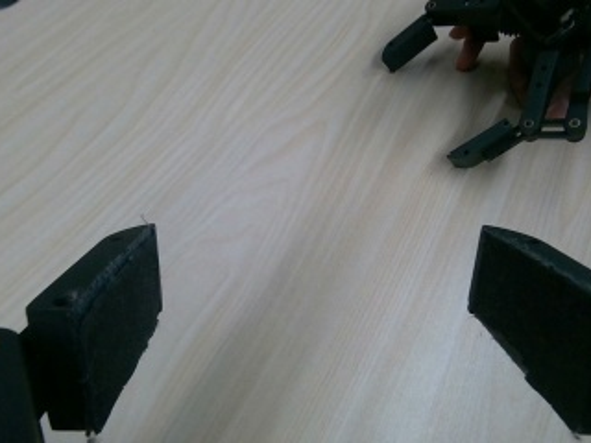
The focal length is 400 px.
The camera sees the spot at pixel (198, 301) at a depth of 211 millimetres.
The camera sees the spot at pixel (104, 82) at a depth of 273 millimetres.
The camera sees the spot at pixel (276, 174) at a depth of 255 millimetres.
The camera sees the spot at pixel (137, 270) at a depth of 82 millimetres.
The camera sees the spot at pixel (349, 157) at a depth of 269 millimetres.
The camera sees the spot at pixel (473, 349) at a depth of 219 millimetres.
